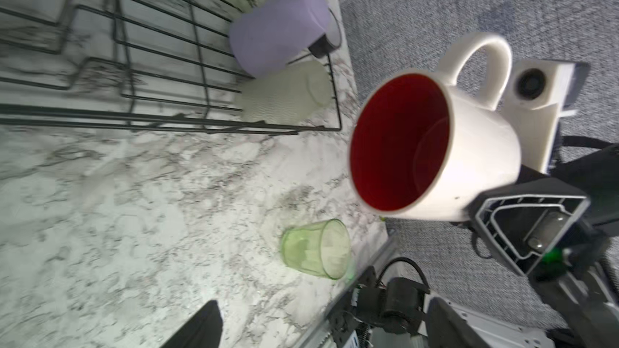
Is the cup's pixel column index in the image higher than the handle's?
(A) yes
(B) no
B
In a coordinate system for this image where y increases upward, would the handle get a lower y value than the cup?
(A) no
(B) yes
A
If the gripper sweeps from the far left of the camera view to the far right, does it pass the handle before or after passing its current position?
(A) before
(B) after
B
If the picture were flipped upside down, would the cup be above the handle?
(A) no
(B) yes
B
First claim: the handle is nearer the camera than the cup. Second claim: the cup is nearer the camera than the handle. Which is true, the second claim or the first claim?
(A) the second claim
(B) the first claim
B
